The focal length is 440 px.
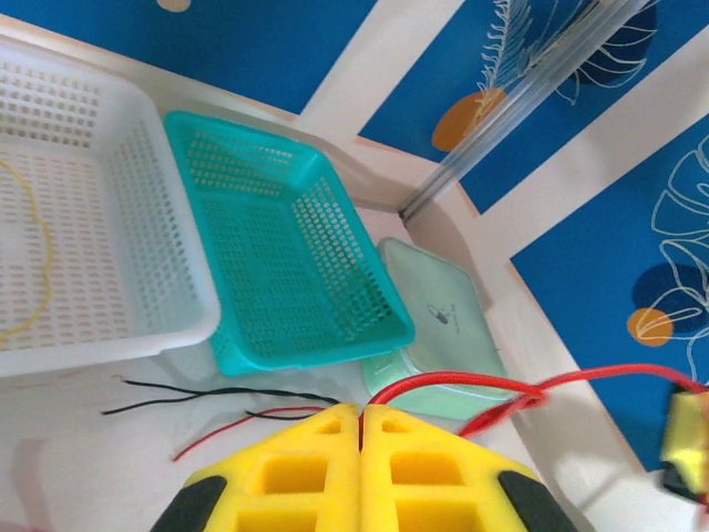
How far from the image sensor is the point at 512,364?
847 millimetres

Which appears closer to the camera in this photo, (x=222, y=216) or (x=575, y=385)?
(x=222, y=216)

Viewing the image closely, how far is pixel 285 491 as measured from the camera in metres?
0.072

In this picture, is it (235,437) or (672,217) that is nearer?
(235,437)

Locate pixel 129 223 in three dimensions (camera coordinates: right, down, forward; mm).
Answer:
(-253, -47, 485)

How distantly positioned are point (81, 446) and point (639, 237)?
799mm

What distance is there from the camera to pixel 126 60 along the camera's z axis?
502mm

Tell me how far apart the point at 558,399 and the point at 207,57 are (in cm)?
78.5

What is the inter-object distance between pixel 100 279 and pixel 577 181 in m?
0.758

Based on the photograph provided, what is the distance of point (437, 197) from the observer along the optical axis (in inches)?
38.72

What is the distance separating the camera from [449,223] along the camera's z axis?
96.1 cm

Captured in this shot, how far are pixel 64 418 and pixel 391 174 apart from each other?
704 mm

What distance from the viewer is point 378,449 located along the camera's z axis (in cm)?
7.1

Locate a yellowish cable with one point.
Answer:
[48,261]

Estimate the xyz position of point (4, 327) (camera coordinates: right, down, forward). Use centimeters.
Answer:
(-30.3, 5.4, 37.4)

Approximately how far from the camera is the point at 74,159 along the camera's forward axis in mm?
518

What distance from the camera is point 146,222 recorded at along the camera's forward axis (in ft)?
1.532

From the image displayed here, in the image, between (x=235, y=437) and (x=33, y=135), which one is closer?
(x=235, y=437)
